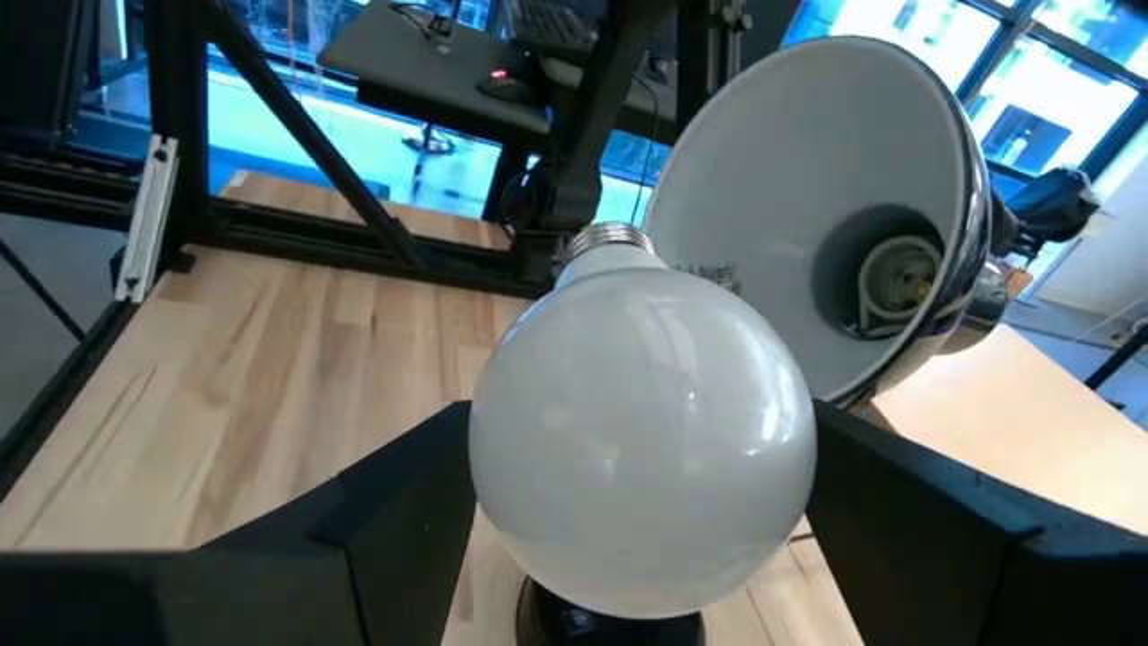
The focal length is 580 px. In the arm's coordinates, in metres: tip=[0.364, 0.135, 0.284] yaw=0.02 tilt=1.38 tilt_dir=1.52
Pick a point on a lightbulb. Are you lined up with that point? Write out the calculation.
Lightbulb: at (643, 442)
Going straight down, the gripper lands at: (641, 425)
Offset right in the image ≈ -0.008 m
Offset up in the image ≈ -0.024 m
Image right, in the arm's axes = (cos(yaw), sin(yaw)) = (cos(0.02), sin(0.02)) = (1.000, 0.020)
Image up, in the arm's axes = (-sin(yaw), cos(yaw)) = (-0.020, 1.000)
Move = offset right · image right + offset up · image up = -0.008 · (1.000, 0.020) + (-0.024) · (-0.020, 1.000) = (-0.008, -0.024) m
New position = tip + move = (0.364, 0.135) + (-0.008, -0.024) = (0.356, 0.111) m
Distance to move = √((-0.008)² + (-0.024)²) = 0.025 m
Lined up (within 0.02 m)? 0.025 ≥ 0.02, so no
